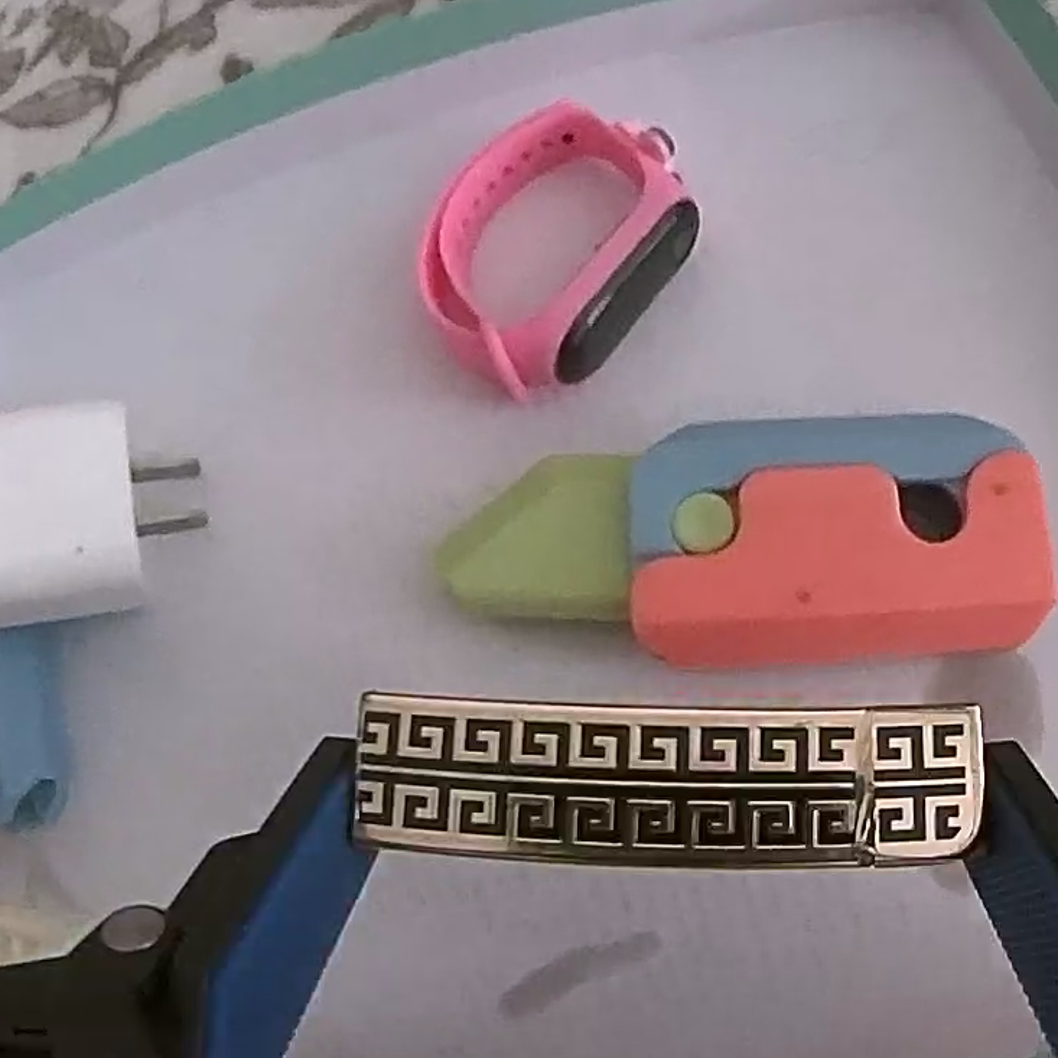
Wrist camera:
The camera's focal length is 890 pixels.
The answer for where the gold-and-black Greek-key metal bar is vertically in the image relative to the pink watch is down.
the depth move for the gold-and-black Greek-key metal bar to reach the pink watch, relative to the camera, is farther
